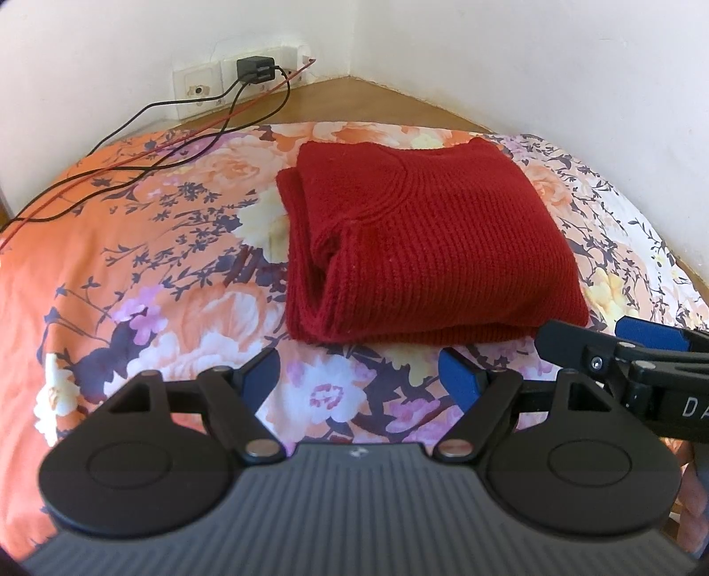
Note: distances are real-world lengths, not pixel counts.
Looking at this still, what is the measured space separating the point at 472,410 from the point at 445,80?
0.65 metres

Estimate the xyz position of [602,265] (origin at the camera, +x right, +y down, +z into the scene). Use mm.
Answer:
(296, -13, 325)

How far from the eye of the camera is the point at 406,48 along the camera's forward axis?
559 millimetres

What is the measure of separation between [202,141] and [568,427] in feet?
1.57

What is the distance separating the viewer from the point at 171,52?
36.5cm

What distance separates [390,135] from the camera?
1.478 feet

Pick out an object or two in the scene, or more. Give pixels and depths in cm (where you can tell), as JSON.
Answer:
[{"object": "wooden ledge", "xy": [355, 100], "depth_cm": 57.3}, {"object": "black plug adapter", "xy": [255, 71], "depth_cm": 43.9}, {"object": "white wall socket strip", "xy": [208, 87], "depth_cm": 45.5}, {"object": "thin red wire", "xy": [185, 138]}]

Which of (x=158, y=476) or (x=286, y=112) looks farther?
(x=286, y=112)

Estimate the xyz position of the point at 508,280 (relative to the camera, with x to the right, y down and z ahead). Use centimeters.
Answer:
(8.8, 0.3, 18.3)

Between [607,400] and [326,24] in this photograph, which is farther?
[326,24]

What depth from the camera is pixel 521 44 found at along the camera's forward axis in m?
0.41

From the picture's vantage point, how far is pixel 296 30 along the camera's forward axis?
1.665 ft

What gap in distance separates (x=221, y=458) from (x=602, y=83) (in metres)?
0.62

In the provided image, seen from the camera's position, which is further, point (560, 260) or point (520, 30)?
point (520, 30)

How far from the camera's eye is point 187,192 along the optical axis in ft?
1.09

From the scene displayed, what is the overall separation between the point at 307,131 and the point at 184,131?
182 mm

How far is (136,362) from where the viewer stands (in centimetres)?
19.7

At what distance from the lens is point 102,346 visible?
19.5cm
